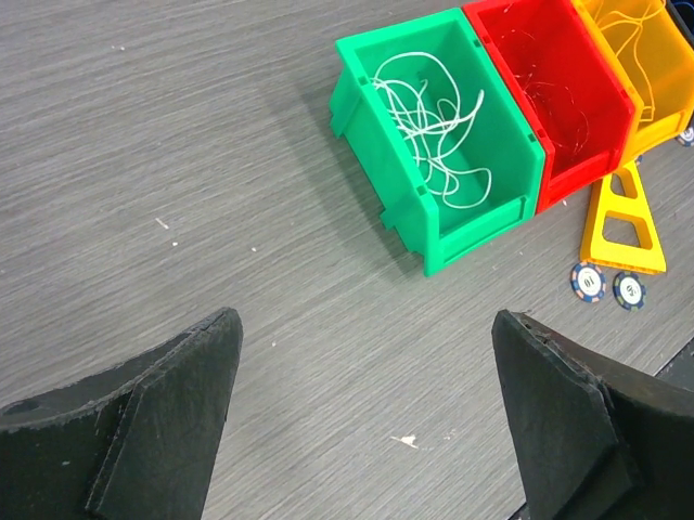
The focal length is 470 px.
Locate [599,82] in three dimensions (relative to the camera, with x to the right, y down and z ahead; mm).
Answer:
(230, -162, 409)

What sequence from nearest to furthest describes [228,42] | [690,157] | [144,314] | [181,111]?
1. [144,314]
2. [181,111]
3. [228,42]
4. [690,157]

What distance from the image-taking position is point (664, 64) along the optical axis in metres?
0.462

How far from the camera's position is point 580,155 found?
45.6 centimetres

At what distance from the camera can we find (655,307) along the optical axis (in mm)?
453

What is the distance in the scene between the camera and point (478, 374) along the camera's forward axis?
38.6 centimetres

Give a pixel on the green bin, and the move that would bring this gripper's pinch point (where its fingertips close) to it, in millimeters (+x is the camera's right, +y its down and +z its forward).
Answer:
[357,103], offset (0, -136, 202)

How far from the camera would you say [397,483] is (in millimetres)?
348

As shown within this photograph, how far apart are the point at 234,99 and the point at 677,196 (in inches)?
18.97

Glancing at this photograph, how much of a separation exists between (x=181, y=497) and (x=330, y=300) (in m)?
0.268

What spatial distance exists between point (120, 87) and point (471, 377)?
358 mm

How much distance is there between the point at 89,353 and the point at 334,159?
230 millimetres

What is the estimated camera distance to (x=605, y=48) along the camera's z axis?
1.325ft

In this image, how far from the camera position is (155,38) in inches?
15.10

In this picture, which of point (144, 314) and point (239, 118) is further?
point (239, 118)

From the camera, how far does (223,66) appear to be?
15.49 inches

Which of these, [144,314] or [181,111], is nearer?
[144,314]

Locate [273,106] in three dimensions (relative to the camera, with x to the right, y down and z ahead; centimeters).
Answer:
(-6.0, -12.8, 39.6)
